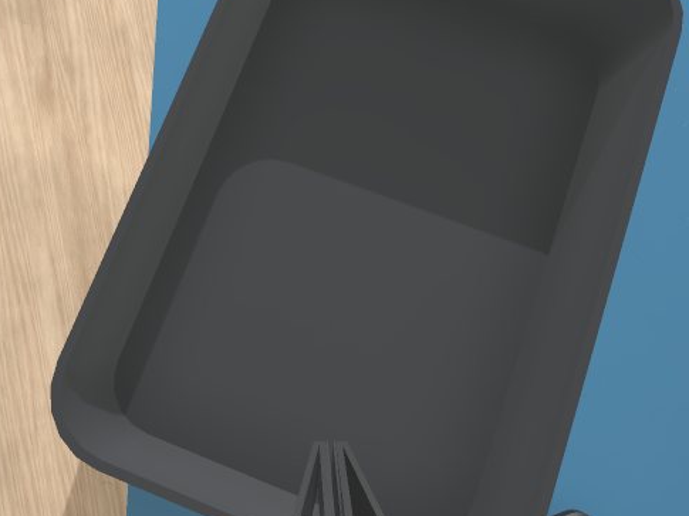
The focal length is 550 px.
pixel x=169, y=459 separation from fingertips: 13.5cm
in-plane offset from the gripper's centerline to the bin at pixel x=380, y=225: 3.7cm right; 1.3cm up
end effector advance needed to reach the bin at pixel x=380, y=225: 16.7cm
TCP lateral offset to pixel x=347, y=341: 1.9cm right
